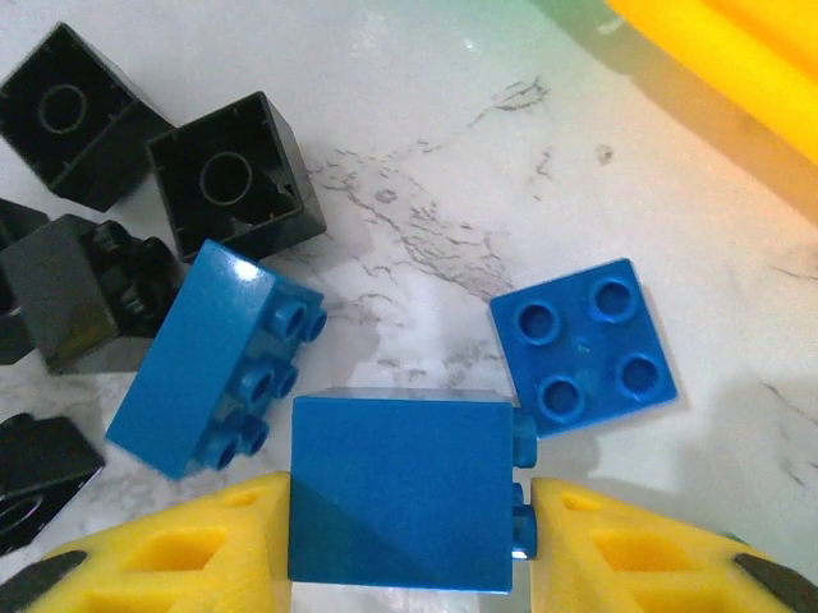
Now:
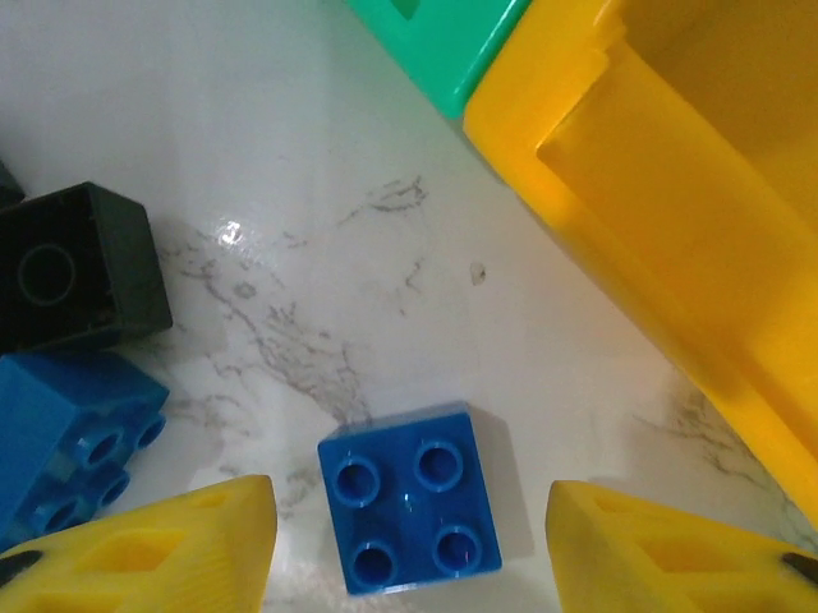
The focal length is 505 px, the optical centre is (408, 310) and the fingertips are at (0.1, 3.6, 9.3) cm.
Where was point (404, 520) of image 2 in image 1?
[581, 360]
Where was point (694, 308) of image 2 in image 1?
out of view
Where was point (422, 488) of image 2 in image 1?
[599, 324]
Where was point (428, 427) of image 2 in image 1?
[595, 271]
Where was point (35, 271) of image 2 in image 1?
[215, 176]
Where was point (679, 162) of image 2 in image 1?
out of view
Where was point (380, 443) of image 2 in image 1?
[549, 293]
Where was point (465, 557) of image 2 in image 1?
[647, 384]
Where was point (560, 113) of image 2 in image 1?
out of view
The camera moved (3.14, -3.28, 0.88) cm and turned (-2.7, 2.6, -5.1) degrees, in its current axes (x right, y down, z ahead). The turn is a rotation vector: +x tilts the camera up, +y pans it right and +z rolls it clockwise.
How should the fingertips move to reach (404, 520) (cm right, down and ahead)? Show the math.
In image 1: (581, 360)
Lens distortion: small
Without the rotation = (581, 360) rotated by (2.7, -2.6, 5.1) degrees = (551, 349)
Parallax in y = 349 − 520 = -171 px
Pixels from centre = 349 − 310 = 39 px
Depth = (focal length × move down − pixels from centre × move ahead) ÷ parallax = (505 × (-3.28) − 39 × 0.88) ÷ (-171) = (-1656.4 − 34.32) ÷ (-171) = -1690.72 ÷ (-171) = 9.9 cm
Right of the camera = (x − centre x) × depth ÷ focal length = (404 − 408) × 9.9 ÷ 505 = -0.1 cm
Down from the camera = (y − centre y) × depth ÷ focal length = (520 − 310) × 9.9 ÷ 505 = 4.1 cm
Offset = (right, down, depth) − fingertips = (-0.1, 4.1, 9.9) − (0.1, 3.6, 9.3) = (-0.2, 0.5, 0.6) cm
Between the fingers? yes
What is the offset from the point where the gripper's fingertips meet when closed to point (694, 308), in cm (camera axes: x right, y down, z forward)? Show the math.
In image 1: out of view, so can't triangulate
Estimated depth ≈ 8.1 cm
Right of the camera = (x − centre x) × depth ÷ focal length = (694 − 408) × 8.1 ÷ 505 = 4.6 cm
Down from the camera = (y − centre y) × depth ÷ focal length = (308 − 310) × 8.1 ÷ 505 = 0.0 cm
Offset = (right, down, depth) − fingertips = (4.6, 0.0, 8.1) − (0.1, 3.6, 9.3) = (4.5, -3.6, -1.2) cm
Between the fingers? no
